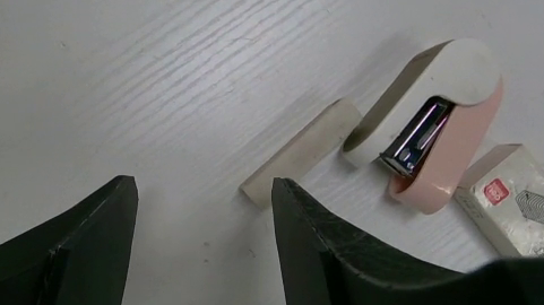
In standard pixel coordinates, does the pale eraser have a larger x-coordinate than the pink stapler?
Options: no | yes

no

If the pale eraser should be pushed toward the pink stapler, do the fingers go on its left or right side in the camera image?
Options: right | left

left

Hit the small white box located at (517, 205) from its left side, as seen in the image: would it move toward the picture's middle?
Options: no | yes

no

